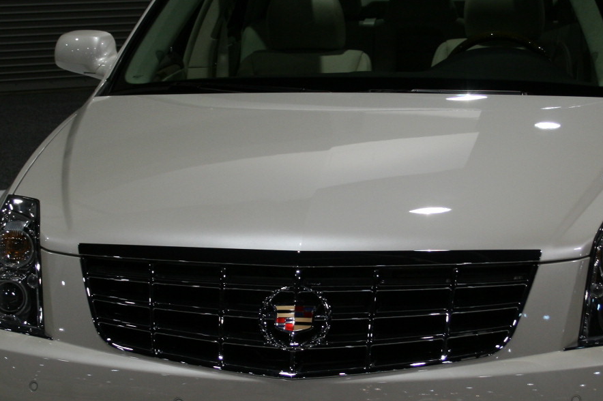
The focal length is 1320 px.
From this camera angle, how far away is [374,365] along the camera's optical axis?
2.57 m

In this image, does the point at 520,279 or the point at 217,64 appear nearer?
the point at 520,279

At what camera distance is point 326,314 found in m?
2.57

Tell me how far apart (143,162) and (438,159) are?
0.68 m

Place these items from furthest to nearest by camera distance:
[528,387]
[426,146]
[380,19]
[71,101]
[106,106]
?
1. [71,101]
2. [380,19]
3. [106,106]
4. [426,146]
5. [528,387]

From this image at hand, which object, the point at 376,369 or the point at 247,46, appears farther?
the point at 247,46

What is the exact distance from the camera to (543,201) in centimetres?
272

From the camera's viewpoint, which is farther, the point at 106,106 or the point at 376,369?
the point at 106,106

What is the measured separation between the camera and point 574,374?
2.54 meters

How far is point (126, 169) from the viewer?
302cm

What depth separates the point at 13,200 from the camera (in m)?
2.96

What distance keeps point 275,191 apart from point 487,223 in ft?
1.52

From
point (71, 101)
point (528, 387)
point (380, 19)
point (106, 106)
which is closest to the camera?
point (528, 387)

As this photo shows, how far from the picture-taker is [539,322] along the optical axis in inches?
101

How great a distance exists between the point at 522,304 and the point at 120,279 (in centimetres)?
81

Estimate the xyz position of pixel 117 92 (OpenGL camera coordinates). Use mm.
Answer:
(-515, 303, -3734)

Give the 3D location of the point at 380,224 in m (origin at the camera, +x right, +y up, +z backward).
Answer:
(0.16, -0.05, -2.63)

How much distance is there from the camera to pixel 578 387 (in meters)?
2.53

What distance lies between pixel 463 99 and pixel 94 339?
48.3 inches

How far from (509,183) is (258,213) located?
1.79 feet

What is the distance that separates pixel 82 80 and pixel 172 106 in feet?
30.8

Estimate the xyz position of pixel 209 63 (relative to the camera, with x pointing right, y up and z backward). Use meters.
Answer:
(-0.28, 0.43, -4.10)

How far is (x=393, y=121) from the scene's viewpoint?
10.6 feet
